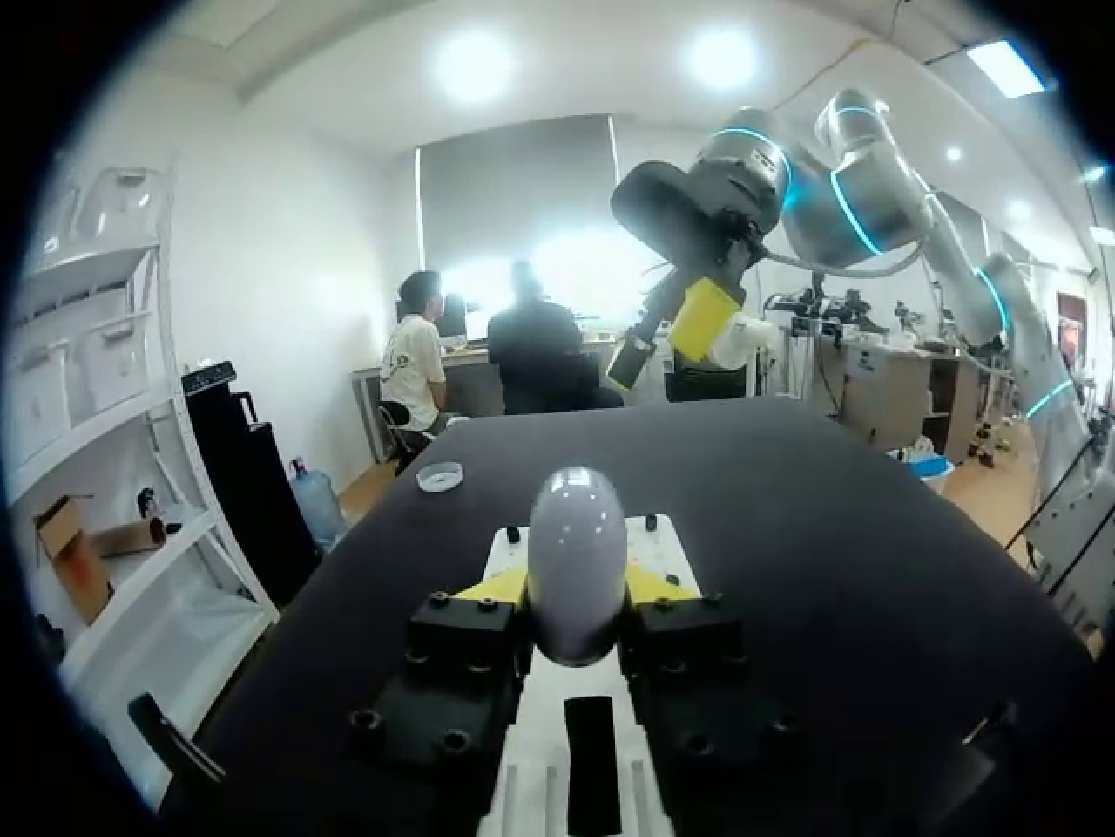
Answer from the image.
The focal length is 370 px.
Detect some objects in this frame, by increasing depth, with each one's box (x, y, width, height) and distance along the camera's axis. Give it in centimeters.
white round dish: [416, 462, 47, 31], 46.0 cm
blue water jug: [291, 459, 56, 92], 133.4 cm
black office chair: [378, 401, 56, 73], 162.7 cm
gray window blind: [422, 115, 193, 155], 233.0 cm
computer monitor: [436, 295, 31, 43], 237.8 cm
computer monitor: [465, 310, 26, 35], 244.8 cm

